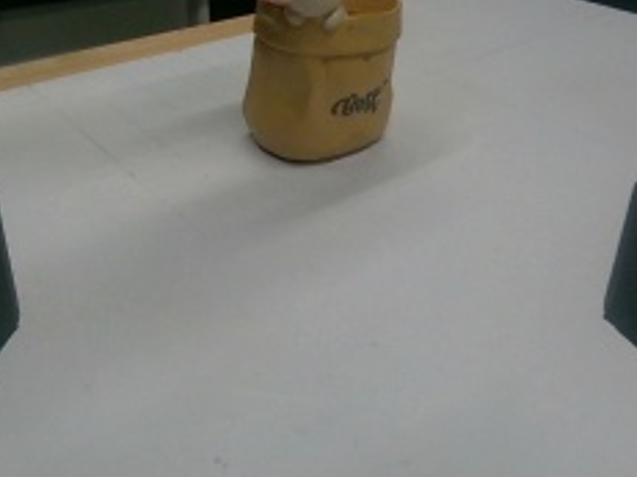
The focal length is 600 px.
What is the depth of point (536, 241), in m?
0.276
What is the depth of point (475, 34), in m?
0.515
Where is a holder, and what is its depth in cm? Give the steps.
Pixel: (318, 75)
Endpoints: (251, 62), (390, 81)
Size in pixels = √((390 − 251)² + (81 − 62)²) = 140 px
Physical size ≈ 7.5 cm
Depth = focal length × physical size / size in pixels = 600 × 7.5 / 140 = 32.1 cm
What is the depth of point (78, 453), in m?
0.182
